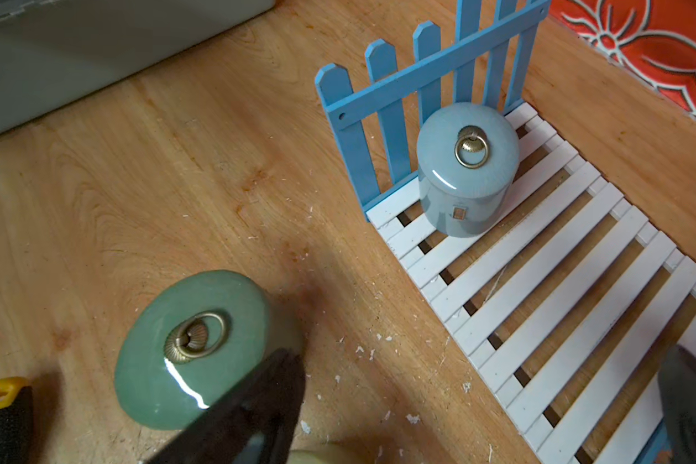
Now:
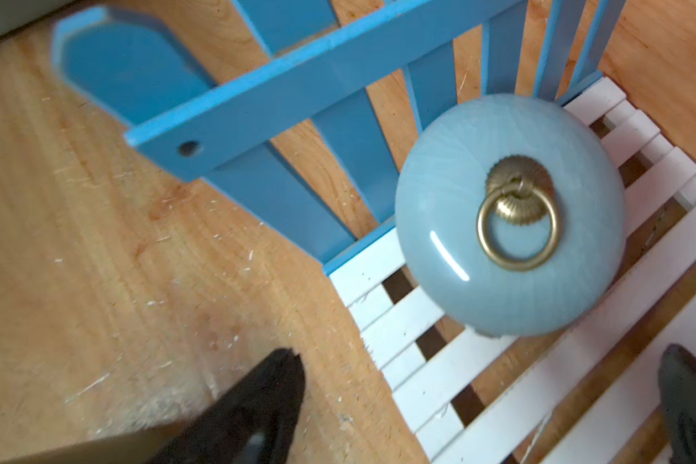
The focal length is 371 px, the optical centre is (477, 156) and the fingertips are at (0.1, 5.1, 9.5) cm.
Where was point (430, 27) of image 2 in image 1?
[433, 71]
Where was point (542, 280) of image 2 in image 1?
[482, 173]
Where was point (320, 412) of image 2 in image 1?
[362, 290]
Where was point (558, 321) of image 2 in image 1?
[489, 191]
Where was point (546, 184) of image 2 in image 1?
[483, 136]
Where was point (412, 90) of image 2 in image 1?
[421, 101]
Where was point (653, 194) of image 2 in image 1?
[551, 166]
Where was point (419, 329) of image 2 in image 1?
[420, 238]
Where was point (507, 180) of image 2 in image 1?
[466, 134]
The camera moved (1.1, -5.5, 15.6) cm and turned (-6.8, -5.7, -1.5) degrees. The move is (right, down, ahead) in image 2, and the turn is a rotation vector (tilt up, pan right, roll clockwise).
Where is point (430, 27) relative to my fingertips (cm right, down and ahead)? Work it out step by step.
In image 1: (433, 71)
Lens distortion: small
With the camera's turn undone = (433, 71) rotated by (6.8, 5.7, 1.5) degrees = (472, 23)
Parallax in x = 472 - 430 = 42 px
Pixels from centre = 472 - 477 = -5 px
Depth = (focal length · move right - pixels from centre · move ahead) / parallax = (371 · 1.1 - (-5) · 15.6) / 42 = (408.1 - (-78)) / 42 = 486.1 / 42 = 11.6 cm
Right of the camera ≈ -1.5 cm
Down from the camera ≈ -3.7 cm
Offset = (right, down, depth) - fingertips = (-1.5, -3.7, 11.6) - (0.1, 5.1, 9.5) = (-1.6, -8.8, 2.1) cm
If I closed now, would that point be between the fingertips? no
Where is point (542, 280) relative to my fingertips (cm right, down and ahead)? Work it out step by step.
In image 1: (482, 173)
Lens distortion: small
With the camera's turn undone = (482, 173) rotated by (6.8, 5.7, 1.5) degrees = (519, 129)
Parallax in y = 129 - 280 = -151 px
Pixels from centre = 129 - 156 = -27 px
Depth = (focal length · move down - pixels from centre · move ahead) / parallax = (371 · (-5.5) - (-27) · 15.6) / (-151) = (-2040.5 - (-421.2)) / (-151) = -1619.3 / (-151) = 10.7 cm
Right of the camera ≈ 1.9 cm
Down from the camera ≈ 3.3 cm
Offset = (right, down, depth) - fingertips = (1.9, 3.3, 10.7) - (0.1, 5.1, 9.5) = (1.8, -1.8, 1.2) cm
If I closed now, would that point be between the fingertips? no
